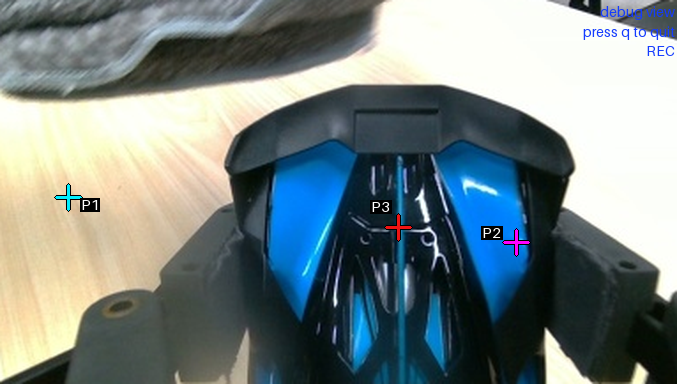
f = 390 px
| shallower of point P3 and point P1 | point P3 |
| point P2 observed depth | 3 inches |
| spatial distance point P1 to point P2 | 12 inches |
